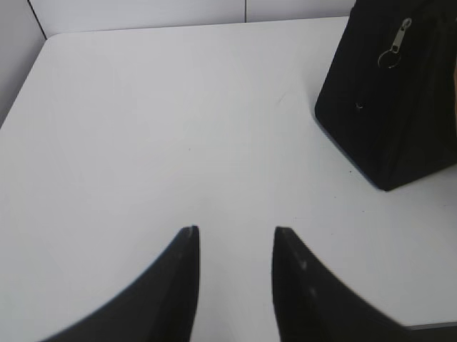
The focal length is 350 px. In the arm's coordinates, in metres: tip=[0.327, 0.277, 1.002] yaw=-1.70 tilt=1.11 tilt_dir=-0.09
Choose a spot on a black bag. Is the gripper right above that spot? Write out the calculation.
Black bag: at (385, 100)
Where the gripper would land: below the picture
Offset right in the picture ≈ 0.150 m
Offset up in the picture ≈ 0.244 m
Picture right, in the arm's axes = (cos(yaw), sin(yaw)) = (cos(-1.70), sin(-1.70)) = (-0.129, -0.992)
Picture up, in the arm's axes = (-sin(yaw), cos(yaw)) = (0.992, -0.129)
Move = offset right × picture right + offset up × picture up = 0.150 × (-0.129, -0.992) + 0.244 × (0.992, -0.129) = (0.223, -0.180) m
Goal = tip + move = (0.327, 0.277) + (0.223, -0.180) = (0.550, 0.097) m
Distance to move = √(0.223² + (-0.180)²) = 0.287 m
Lined up (within 0.02 m)? 0.287 ≥ 0.02, so no
